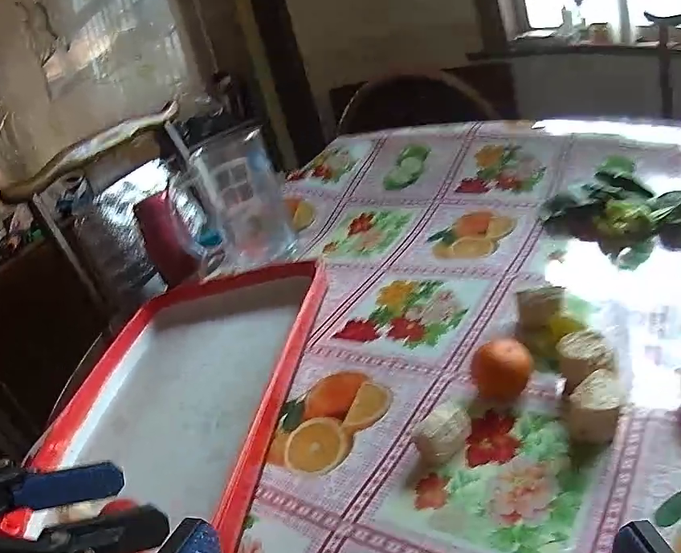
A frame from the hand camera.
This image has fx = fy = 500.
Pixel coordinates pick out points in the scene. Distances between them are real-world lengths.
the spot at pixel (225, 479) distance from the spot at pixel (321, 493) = 7 cm
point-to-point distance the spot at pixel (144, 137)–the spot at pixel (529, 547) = 111 cm
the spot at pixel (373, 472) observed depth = 26 cm
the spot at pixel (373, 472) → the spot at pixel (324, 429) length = 5 cm
